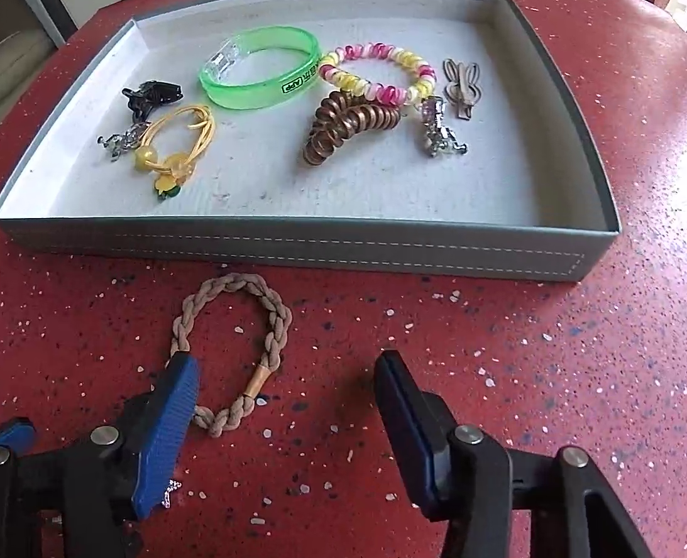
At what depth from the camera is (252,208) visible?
0.163 m

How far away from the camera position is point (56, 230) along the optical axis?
0.460ft

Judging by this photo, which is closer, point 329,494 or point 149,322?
point 329,494

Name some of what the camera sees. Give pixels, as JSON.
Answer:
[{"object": "round red speckled table", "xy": [609, 368]}]

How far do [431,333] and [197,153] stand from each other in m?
0.136

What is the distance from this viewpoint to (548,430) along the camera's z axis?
11.6 centimetres

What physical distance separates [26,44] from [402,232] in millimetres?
1185

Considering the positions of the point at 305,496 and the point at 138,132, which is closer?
the point at 305,496

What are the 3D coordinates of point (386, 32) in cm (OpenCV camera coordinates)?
(3.5, -16.2, 21.9)

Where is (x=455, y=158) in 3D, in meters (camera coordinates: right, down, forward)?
(0.052, -0.053, 0.165)

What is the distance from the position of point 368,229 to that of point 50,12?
1151 millimetres

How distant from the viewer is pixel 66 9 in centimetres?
63.0

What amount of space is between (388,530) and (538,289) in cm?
10.3

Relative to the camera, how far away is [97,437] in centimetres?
6.8

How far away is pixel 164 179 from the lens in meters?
0.170

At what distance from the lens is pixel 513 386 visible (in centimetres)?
12.5

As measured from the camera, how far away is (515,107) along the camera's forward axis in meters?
0.178

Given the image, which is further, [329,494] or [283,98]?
[283,98]
